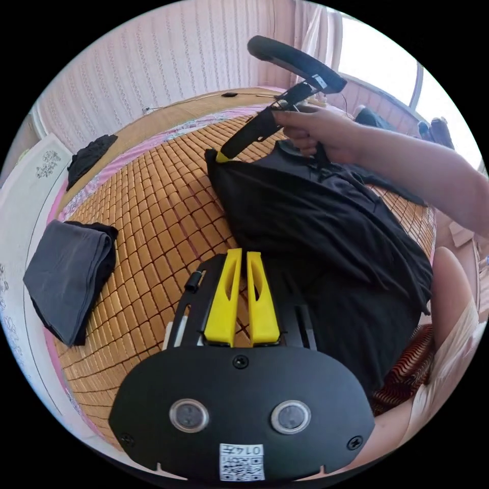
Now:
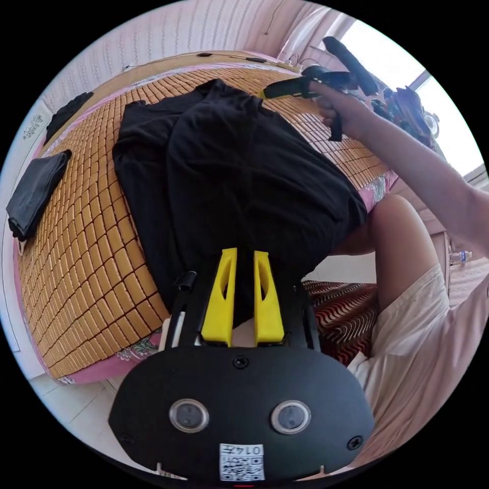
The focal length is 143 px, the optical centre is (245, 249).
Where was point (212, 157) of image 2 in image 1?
[359, 279]
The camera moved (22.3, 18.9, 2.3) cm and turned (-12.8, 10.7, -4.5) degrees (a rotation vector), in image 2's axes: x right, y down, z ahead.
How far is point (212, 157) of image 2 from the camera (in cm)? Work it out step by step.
Same point in image 1: (359, 279)
Lens distortion: too large to triangulate
Depth ≈ 22.9 cm
